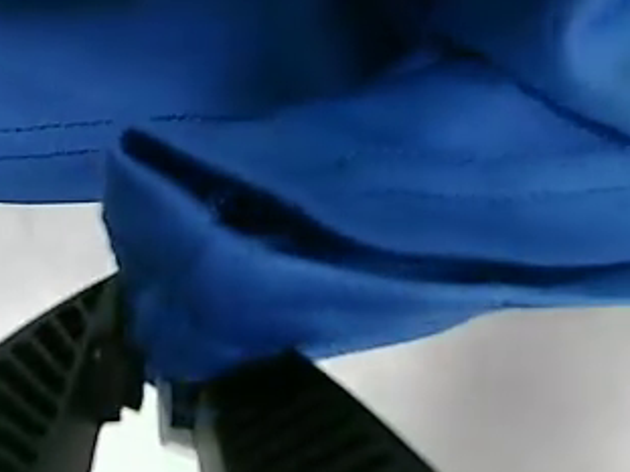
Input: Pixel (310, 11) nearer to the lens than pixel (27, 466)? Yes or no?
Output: No.
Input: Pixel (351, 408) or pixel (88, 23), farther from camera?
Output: pixel (88, 23)
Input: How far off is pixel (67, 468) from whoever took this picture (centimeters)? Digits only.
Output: 10.4
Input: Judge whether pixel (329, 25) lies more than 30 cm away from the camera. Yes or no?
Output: No.
